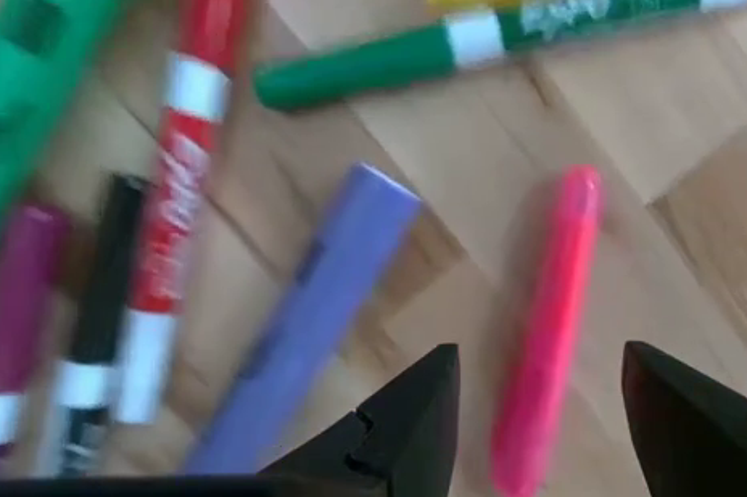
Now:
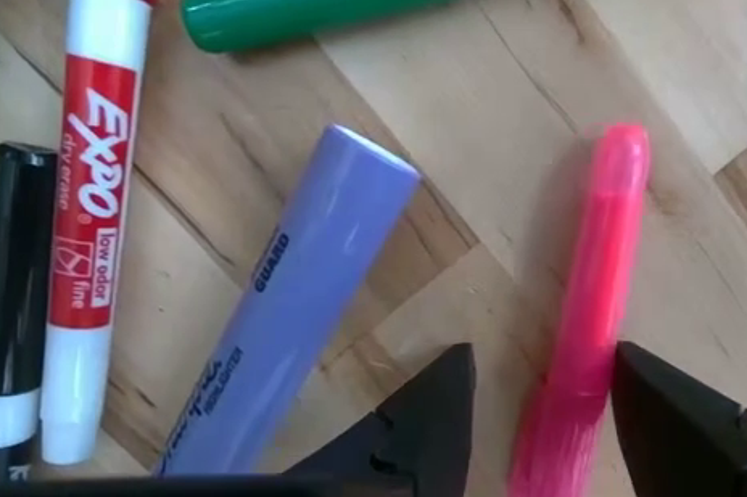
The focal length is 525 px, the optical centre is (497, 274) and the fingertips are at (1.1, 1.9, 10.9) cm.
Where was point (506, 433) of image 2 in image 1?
[486, 408]
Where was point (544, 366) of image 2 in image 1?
[517, 353]
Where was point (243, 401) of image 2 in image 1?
[281, 372]
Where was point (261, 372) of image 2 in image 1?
[292, 355]
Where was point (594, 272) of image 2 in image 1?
[559, 278]
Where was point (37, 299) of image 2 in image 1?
[123, 290]
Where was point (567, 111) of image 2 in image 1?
[535, 157]
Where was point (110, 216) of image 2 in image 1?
[188, 228]
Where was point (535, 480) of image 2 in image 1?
[510, 445]
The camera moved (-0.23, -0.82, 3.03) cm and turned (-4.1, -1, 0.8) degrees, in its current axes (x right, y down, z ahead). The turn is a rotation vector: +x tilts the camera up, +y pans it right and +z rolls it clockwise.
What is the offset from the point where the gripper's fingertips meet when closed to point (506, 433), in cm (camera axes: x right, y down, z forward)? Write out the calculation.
Same point in image 1: (486, 408)
Lens distortion: small
Corrected for the turn = (486, 408) rotated by (4.1, 1, -0.8) degrees = (497, 369)
Disparity in y = 369 − 433 = -64 px
Pixels from centre = 369 − 274 = 95 px
Depth = (focal length × move down − pixels from centre × move ahead) / disparity = (525 × (-0.82) − 95 × 3.03) / (-64) = (-430.5 − 287.85) / (-64) = -718.35 / (-64) = 11.2 cm
Right of the camera = (x − centre x) × depth / focal length = (506 − 497) × 11.2 / 525 = 0.2 cm
Down from the camera = (y − centre y) × depth / focal length = (433 − 274) × 11.2 / 525 = 3.4 cm
From the fingertips = (right, down, depth) − fingertips = (0.2, 3.4, 11.2) − (1.1, 1.9, 10.9) = (-0.9, 1.5, 0.3) cm
Between the fingers? maybe
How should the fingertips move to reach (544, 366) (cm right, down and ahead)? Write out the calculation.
Same point in image 1: (517, 353)
Lens distortion: small
Corrected for the turn = (517, 353) rotated by (4.1, 1, -0.8) degrees = (527, 315)
Disparity in y = 315 − 366 = -51 px
Pixels from centre = 315 − 274 = 41 px
Depth = (focal length × move down − pixels from centre × move ahead) / disparity = (525 × (-0.82) − 41 × 3.03) / (-51) = (-430.5 − 124.23) / (-51) = -554.73 / (-51) = 10.9 cm
Right of the camera = (x − centre x) × depth / focal length = (544 − 497) × 10.9 / 525 = 1.0 cm
Down from the camera = (y − centre y) × depth / focal length = (366 − 274) × 10.9 / 525 = 1.9 cm
From the fingertips = (right, down, depth) − fingertips = (1.0, 1.9, 10.9) − (1.1, 1.9, 10.9) = (-0.1, 0.0, 0.0) cm
Between the fingers? yes
